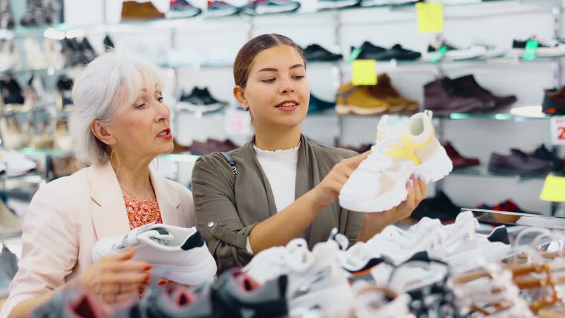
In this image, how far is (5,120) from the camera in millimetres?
6039

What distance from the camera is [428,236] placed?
49.0 inches

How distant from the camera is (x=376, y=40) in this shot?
15.1 feet

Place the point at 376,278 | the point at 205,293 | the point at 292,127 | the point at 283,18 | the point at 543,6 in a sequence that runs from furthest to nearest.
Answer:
the point at 283,18 > the point at 543,6 > the point at 292,127 > the point at 376,278 > the point at 205,293

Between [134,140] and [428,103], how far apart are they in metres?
2.71

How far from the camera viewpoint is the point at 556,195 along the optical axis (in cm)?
314

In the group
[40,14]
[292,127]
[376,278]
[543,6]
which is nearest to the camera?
[376,278]

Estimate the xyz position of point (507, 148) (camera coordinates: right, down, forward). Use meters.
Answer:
(1.54, -0.07, 4.11)

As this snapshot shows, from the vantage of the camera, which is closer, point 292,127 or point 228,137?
point 292,127

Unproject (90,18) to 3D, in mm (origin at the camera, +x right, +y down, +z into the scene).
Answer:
(-2019, -1475, 6309)

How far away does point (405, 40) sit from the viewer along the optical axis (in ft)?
14.7

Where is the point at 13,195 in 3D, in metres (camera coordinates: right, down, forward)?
(-2.58, 0.35, 5.76)

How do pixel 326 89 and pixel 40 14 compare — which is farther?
pixel 40 14

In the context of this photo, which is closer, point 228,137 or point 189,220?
point 189,220

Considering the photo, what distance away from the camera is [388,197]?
1.42m

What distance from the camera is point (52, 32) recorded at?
6043mm

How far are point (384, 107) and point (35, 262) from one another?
9.94ft

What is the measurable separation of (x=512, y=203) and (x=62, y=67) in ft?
14.5

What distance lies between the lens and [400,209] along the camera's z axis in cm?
154

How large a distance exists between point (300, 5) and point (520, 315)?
374 cm

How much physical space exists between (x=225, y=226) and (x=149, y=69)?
54 cm

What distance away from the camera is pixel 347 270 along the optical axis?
1194 mm

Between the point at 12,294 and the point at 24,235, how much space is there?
16cm
